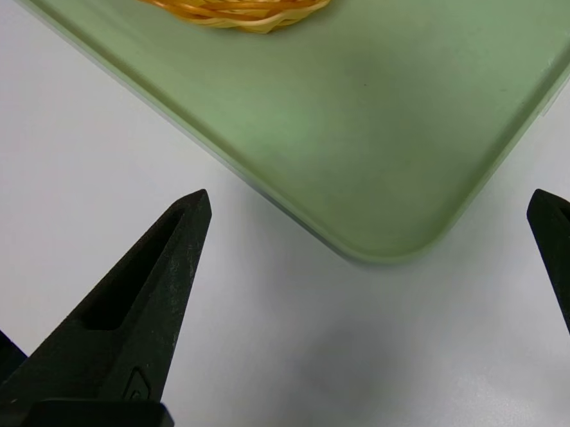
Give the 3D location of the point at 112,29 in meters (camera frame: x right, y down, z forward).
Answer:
(-0.093, -0.100, 0.240)

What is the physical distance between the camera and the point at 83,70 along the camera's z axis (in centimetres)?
24.1

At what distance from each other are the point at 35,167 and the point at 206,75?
0.345 ft

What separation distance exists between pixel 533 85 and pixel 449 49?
44 mm

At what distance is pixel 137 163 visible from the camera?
227 millimetres

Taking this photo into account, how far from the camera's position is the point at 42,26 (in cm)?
25.0

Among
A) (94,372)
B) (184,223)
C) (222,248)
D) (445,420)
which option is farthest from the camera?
(222,248)

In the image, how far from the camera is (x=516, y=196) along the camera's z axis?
18.5 cm

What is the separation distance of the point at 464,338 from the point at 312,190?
0.326 feet

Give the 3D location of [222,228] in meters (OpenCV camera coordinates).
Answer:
(-0.030, 0.007, 0.212)

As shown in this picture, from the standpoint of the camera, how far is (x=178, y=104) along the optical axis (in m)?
0.225

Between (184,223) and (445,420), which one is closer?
(184,223)

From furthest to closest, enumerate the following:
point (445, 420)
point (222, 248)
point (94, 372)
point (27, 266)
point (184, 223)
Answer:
point (27, 266)
point (222, 248)
point (445, 420)
point (184, 223)
point (94, 372)

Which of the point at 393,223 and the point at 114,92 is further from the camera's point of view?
the point at 114,92

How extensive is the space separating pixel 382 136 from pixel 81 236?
16.2 cm

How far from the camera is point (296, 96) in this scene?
213 mm

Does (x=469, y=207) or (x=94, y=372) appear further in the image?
(x=469, y=207)

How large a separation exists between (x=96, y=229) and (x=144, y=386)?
161mm

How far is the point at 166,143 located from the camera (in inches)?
8.85

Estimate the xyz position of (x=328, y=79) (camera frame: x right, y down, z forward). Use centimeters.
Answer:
(2.2, -6.8, 21.0)

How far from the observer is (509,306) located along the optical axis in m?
0.179

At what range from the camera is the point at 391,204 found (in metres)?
0.195

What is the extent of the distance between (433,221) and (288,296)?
77 mm
